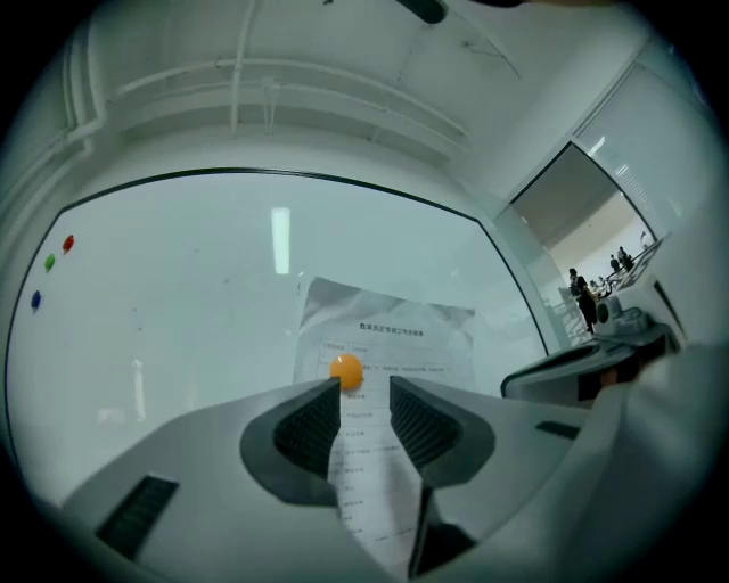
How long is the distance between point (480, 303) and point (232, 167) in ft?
1.63

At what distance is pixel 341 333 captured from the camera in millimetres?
160

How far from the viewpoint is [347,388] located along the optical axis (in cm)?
13.5

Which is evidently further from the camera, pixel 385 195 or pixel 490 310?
pixel 385 195

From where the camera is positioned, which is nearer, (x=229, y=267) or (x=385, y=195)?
(x=229, y=267)

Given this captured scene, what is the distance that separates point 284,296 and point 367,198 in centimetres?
23.9

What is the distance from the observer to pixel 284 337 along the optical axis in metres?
0.14

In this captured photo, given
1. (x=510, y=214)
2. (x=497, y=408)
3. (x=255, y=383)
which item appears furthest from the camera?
(x=510, y=214)

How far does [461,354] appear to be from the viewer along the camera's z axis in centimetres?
20.0

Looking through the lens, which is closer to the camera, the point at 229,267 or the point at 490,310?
the point at 229,267

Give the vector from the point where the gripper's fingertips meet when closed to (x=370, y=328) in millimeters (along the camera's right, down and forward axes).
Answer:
(-4, -16, 63)

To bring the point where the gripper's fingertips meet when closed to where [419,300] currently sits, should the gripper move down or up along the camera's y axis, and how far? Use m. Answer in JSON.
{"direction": "up", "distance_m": 0.043}

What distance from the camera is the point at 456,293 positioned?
0.26 m

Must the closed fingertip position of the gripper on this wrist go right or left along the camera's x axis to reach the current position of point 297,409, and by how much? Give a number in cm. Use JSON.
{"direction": "left", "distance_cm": 3.8}

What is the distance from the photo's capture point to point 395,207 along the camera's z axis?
12.34 inches

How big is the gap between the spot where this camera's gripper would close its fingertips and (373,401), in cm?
5.3

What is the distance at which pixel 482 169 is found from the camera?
143.9 cm

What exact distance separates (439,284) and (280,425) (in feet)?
0.82

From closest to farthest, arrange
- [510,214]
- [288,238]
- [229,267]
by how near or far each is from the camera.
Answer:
1. [229,267]
2. [288,238]
3. [510,214]

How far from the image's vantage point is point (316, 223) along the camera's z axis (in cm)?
21.7

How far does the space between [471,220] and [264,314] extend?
0.58 meters

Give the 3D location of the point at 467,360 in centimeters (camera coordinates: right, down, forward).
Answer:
(13.3, 9.0, 19.9)

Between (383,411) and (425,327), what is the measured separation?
0.11 m

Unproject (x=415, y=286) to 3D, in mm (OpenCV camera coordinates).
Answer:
(66, -8, 228)

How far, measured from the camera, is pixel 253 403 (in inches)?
2.50

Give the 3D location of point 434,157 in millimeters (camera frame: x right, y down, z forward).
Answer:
(861, -1709, 1769)

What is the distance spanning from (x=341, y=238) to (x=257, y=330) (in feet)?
0.49
